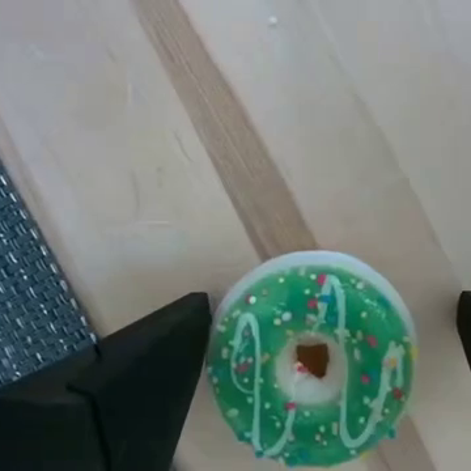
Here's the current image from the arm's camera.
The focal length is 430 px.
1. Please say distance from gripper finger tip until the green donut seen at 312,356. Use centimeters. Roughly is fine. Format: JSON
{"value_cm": 2}
